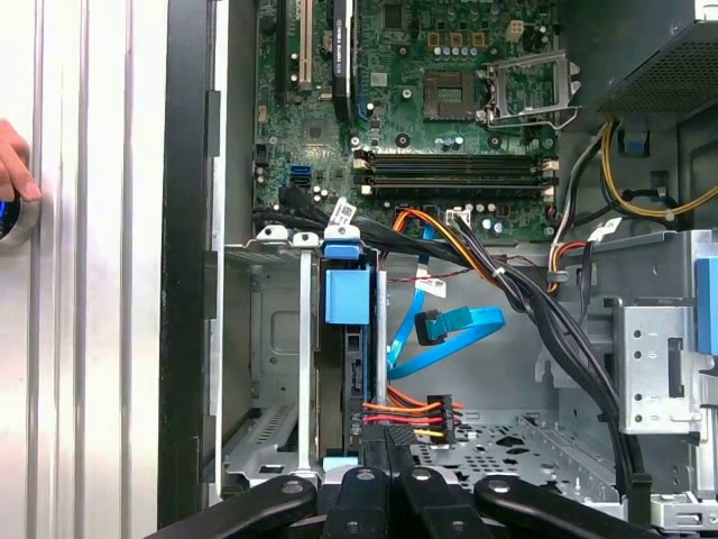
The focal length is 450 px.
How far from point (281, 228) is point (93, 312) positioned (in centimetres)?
25.3

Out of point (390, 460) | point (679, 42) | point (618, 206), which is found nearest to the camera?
point (390, 460)

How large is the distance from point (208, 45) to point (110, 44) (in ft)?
0.825

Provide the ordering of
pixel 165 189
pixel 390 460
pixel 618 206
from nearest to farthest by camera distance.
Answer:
pixel 390 460 < pixel 165 189 < pixel 618 206

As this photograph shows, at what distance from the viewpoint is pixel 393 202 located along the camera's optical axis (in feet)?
1.169

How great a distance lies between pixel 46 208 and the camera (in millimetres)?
381

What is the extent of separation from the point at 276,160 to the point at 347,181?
0.060m

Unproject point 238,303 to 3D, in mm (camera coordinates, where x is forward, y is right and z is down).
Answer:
(323, -86, 21)

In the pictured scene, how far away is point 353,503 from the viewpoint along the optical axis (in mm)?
101

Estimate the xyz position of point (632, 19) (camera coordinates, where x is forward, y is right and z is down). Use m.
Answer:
(0.272, 0.170, -0.157)

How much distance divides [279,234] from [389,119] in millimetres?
192

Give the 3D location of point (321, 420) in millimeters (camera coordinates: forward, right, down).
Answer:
(220, -17, 72)

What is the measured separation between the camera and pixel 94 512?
0.370 m

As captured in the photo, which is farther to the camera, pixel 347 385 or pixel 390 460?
pixel 347 385

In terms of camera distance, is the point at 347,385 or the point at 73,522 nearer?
the point at 347,385

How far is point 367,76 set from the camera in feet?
1.194

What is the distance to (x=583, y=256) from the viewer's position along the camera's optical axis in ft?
0.967

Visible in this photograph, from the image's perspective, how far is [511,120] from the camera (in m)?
0.359

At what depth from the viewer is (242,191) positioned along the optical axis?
0.323 meters

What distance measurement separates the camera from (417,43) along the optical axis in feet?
1.195

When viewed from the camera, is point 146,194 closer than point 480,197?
No

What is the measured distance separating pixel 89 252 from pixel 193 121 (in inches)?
9.46

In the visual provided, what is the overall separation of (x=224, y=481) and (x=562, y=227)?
0.296 m
